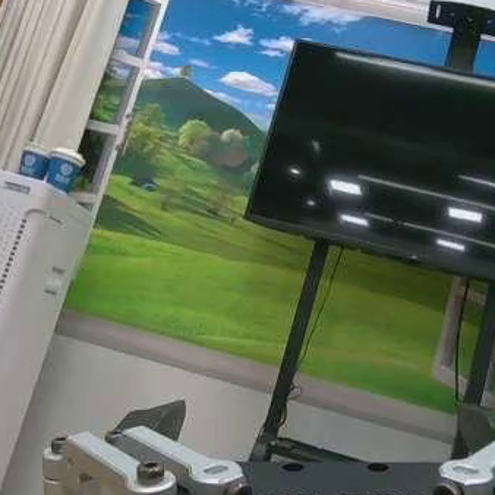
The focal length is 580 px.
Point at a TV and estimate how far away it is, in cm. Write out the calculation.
Pixel: (440, 167)
Edge pixels: (420, 265), (458, 72)
Size in pixels = sqrt((458 - 420)**2 + (265 - 72)**2) = 197 px
True size ~ 55.4 cm
Distance = focal length * true size / size in pixels = 580 * 55.4 / 197 = 163.1 cm
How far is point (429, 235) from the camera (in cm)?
151.9
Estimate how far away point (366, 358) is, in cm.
172.5
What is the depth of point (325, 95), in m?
1.608
